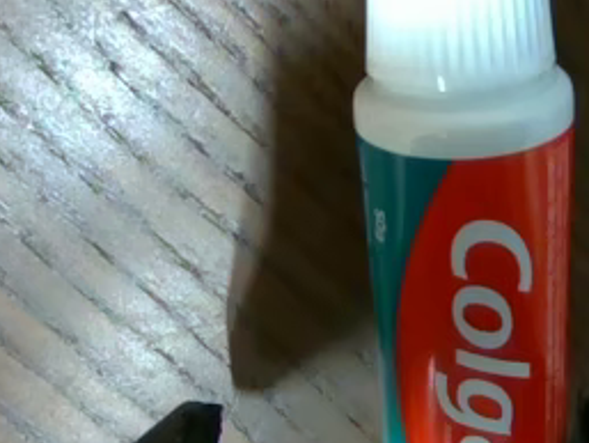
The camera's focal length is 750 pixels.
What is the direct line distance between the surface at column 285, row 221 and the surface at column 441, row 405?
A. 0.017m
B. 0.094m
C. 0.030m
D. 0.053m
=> C
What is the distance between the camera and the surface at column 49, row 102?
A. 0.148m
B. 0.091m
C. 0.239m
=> B
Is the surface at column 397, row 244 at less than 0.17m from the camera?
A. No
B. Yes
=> B
